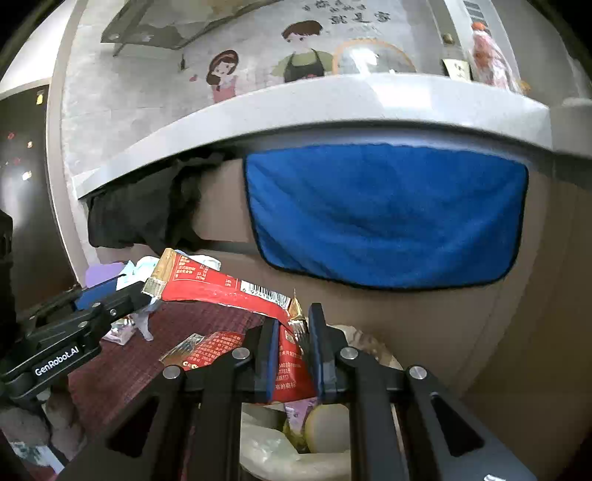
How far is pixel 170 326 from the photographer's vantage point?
34.8cm

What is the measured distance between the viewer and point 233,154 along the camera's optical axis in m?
0.29

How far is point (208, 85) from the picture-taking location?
2.646ft

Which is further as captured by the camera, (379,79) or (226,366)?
(379,79)

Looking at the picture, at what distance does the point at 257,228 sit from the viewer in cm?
30.3

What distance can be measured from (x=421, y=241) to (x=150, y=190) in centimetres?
44.2

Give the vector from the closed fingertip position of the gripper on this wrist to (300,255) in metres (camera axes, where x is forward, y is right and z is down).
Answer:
(0.159, 0.006, -0.030)

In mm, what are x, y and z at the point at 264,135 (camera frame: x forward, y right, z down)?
(258, -38, -144)

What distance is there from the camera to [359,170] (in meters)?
0.22

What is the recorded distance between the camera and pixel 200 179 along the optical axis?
324 mm

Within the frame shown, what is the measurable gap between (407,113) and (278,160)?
0.515ft

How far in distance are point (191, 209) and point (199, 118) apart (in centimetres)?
14.3

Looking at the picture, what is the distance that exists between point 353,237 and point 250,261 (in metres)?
0.17

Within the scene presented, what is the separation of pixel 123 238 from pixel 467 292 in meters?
0.76

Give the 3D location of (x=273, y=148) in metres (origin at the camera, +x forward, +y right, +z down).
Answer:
(0.269, -0.028, -0.130)

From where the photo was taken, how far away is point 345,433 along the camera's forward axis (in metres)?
0.22

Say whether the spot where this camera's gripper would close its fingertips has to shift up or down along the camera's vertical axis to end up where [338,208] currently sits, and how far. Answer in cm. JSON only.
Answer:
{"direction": "up", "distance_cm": 8.3}

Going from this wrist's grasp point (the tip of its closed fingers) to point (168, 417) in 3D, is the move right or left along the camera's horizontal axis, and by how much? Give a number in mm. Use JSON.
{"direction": "left", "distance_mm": 36}

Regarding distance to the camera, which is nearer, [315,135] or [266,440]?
[266,440]

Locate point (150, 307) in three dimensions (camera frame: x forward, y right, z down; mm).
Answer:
(147, -112, 44)

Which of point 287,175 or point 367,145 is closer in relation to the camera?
point 367,145

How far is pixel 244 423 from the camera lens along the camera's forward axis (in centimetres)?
19.2

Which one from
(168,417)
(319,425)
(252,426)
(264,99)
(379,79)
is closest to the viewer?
(168,417)

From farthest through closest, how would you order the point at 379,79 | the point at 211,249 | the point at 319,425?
1. the point at 211,249
2. the point at 319,425
3. the point at 379,79

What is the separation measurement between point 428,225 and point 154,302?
0.27 metres

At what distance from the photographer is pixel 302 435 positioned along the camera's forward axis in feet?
0.78

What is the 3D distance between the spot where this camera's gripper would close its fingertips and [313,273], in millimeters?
167
